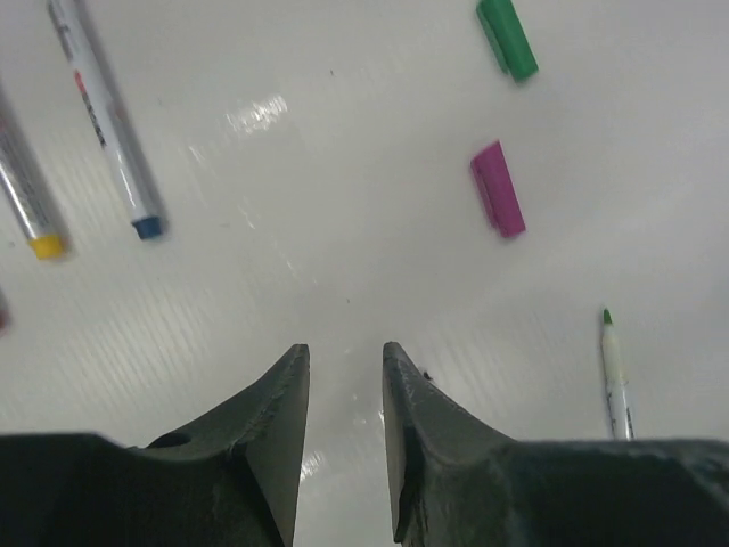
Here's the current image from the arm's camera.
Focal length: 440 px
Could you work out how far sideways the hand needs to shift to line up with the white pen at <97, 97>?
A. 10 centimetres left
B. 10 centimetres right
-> A.
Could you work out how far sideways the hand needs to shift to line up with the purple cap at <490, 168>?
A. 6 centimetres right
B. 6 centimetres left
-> A.
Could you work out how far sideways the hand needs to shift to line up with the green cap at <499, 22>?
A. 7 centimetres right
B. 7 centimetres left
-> A.
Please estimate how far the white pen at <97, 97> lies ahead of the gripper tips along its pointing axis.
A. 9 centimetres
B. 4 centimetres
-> A.
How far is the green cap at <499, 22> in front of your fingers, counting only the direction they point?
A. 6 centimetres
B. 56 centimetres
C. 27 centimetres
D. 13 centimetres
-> D.
